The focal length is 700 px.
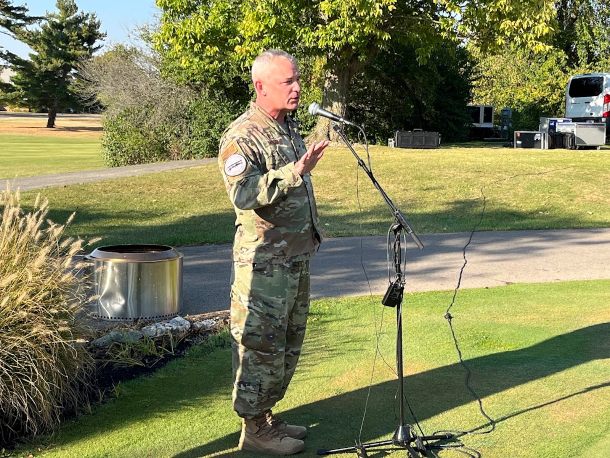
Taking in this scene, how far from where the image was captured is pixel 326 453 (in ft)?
12.4

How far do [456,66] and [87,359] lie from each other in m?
31.1

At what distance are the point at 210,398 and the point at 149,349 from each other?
929 millimetres

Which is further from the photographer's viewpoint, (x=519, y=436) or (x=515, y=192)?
(x=515, y=192)

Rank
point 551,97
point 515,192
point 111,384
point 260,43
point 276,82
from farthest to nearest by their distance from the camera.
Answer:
point 551,97
point 260,43
point 515,192
point 111,384
point 276,82

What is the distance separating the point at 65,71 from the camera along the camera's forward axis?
68.9m

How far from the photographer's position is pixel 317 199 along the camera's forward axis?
14.2 meters

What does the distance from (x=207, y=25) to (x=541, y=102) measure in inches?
858

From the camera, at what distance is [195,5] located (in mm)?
21406

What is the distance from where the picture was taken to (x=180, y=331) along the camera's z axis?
570 cm

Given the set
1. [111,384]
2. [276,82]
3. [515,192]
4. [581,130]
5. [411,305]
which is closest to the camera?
[276,82]

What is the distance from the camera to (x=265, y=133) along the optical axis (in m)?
3.54

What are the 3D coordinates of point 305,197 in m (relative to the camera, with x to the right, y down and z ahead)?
(0.00, -0.16, 3.62)

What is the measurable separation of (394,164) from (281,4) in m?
5.22

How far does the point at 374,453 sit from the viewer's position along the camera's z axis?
385cm

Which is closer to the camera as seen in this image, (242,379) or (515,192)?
(242,379)

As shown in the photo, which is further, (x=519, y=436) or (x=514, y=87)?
(x=514, y=87)

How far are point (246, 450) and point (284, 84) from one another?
6.55 ft

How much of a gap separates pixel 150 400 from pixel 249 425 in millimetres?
1005

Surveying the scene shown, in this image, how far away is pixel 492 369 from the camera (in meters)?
5.12

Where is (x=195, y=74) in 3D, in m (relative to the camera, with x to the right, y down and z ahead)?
(-3.94, -5.58, 25.16)

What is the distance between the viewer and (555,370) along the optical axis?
5.09 m

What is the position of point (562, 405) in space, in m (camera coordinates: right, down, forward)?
(1.65, 1.13, 4.46)
